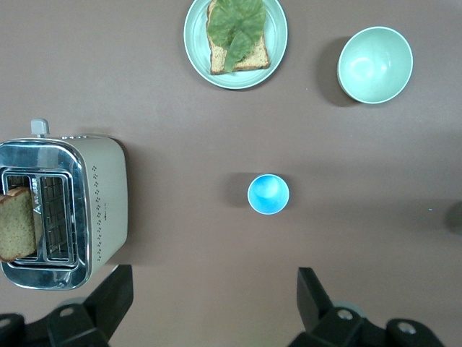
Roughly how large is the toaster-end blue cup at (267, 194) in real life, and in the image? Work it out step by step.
True span ≈ 8.2 cm
Opposite edges: (253, 209), (283, 179)
Span in pixels = sqrt((283 - 253)^2 + (209 - 179)^2) = 42 px
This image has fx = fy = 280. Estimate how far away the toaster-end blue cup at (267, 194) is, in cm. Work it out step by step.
Distance from the camera = focal length * true span / span in pixels = 280 * 8.2 / 42 = 54.7 cm
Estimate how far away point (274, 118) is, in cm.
58.0
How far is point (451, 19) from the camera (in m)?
0.54
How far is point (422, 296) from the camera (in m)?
0.64
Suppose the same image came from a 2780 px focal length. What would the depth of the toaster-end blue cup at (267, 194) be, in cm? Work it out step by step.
Distance from the camera = focal length * true span / span in pixels = 2780 * 8.2 / 42 = 542.8 cm
